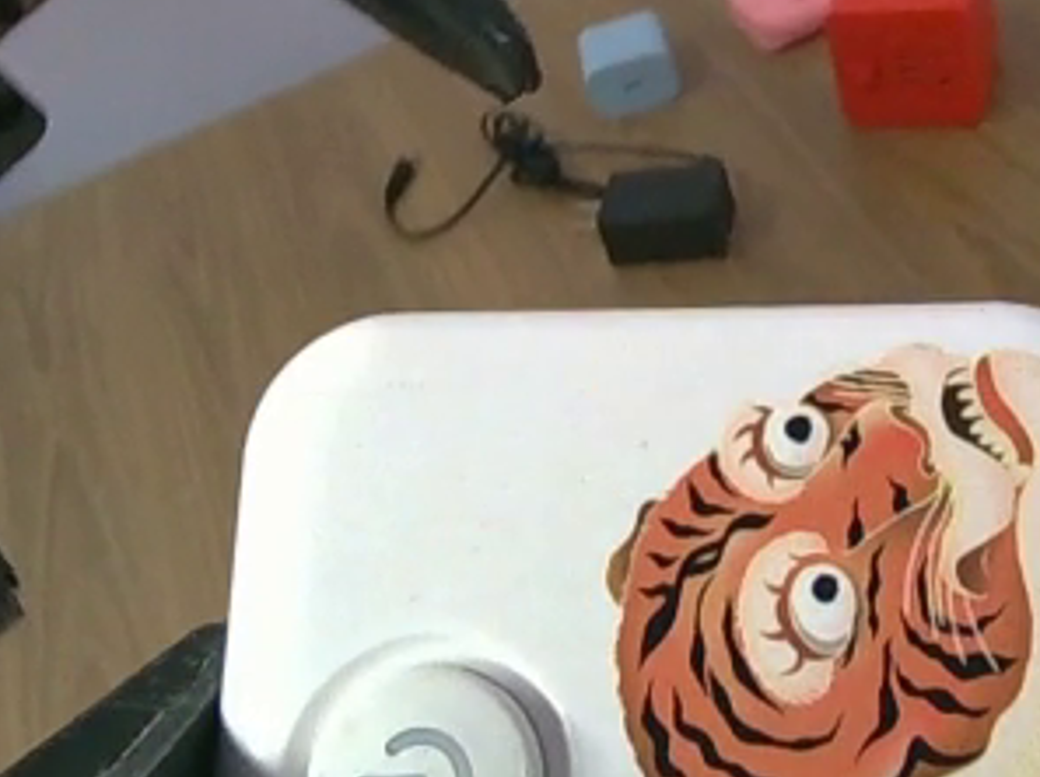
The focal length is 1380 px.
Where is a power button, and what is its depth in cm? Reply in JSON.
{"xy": [428, 768], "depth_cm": 7.3}
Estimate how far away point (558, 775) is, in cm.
7.4
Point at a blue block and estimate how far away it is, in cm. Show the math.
Location: (628, 68)
Endpoints: (584, 80), (671, 51)
Size in pixels = √((671 − 584)² + (80 − 51)²) = 92 px
Physical size ≈ 4.2 cm
Depth = focal length × physical size / size in pixels = 1380 × 4.2 / 92 = 63.0 cm
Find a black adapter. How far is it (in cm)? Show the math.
Location: (660, 215)
Endpoints: (599, 218), (735, 205)
Size in pixels = √((735 − 599)² + (218 − 205)²) = 137 px
Physical size ≈ 5.5 cm
Depth = focal length × physical size / size in pixels = 1380 × 5.5 / 137 = 55.4 cm
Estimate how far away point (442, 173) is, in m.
0.643
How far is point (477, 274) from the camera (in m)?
0.577
